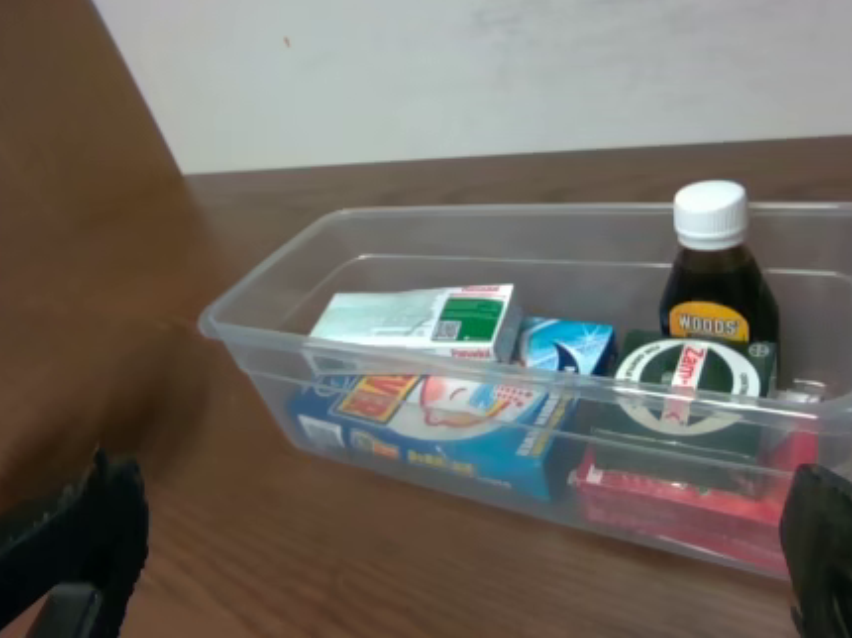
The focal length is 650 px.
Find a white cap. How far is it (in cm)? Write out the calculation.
Position in the image: (710, 205)
Edges: (674, 215), (745, 215)
Span in pixels = 745 - 674 = 71 px
Physical span ~ 2.9 cm
Distance = focal length * physical span / span in pixels = 650 * 2.9 / 71 = 26.5 cm
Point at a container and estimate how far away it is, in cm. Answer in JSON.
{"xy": [581, 254], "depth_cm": 35.0}
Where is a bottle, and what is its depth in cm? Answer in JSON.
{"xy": [718, 308], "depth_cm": 28.5}
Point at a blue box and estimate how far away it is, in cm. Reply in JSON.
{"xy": [423, 421], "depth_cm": 29.8}
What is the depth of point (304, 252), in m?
0.394
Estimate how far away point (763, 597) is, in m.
0.239
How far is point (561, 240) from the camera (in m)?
0.351
